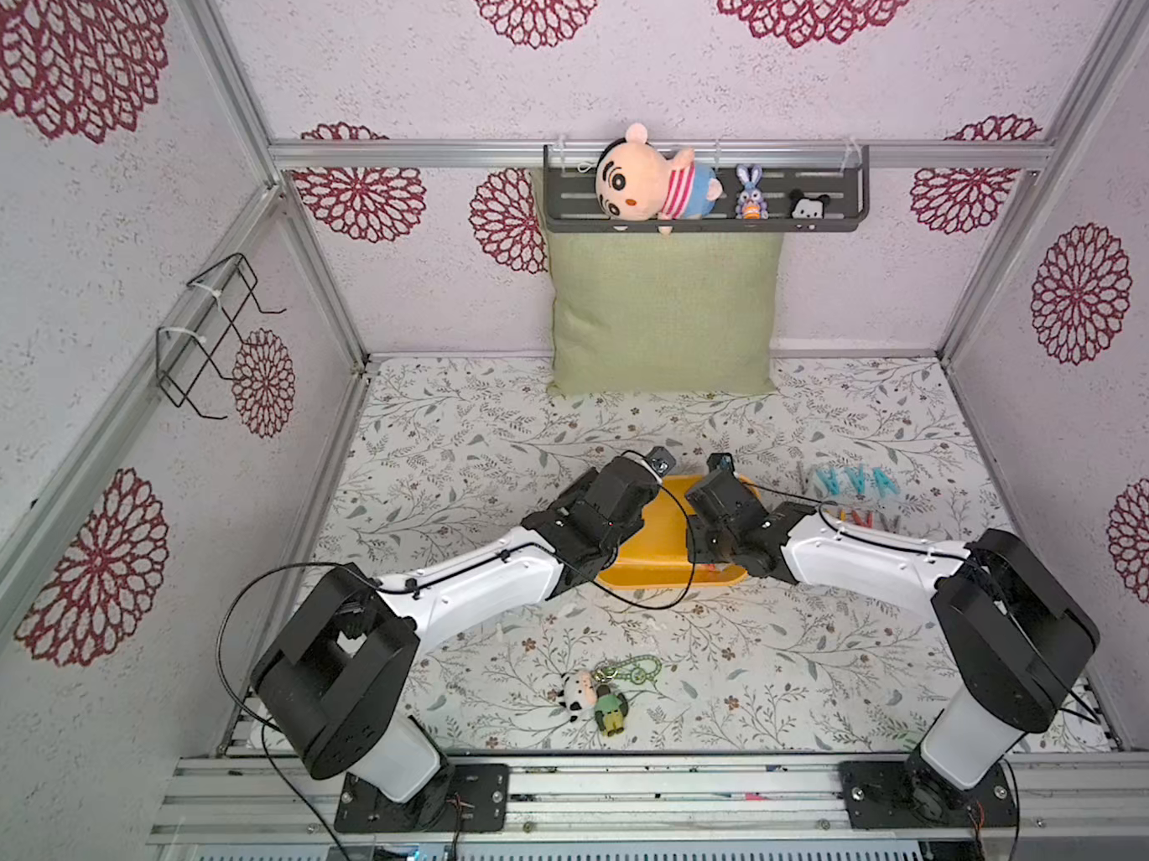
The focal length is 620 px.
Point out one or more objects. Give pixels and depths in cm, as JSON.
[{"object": "aluminium front rail frame", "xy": [1075, 796], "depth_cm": 77.1}, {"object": "cow plush keychain", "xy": [576, 694], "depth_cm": 81.5}, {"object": "green square pillow", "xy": [639, 312], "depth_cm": 103.1}, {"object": "green toy keychain with chain", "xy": [611, 707], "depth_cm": 80.8}]
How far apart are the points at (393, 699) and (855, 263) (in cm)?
102.7
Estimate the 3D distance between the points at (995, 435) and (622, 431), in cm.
69.0
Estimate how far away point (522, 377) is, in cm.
121.3
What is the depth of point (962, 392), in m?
1.254
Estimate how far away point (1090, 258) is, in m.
0.915
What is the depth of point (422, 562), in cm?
95.9
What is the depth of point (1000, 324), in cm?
113.9
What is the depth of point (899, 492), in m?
1.040
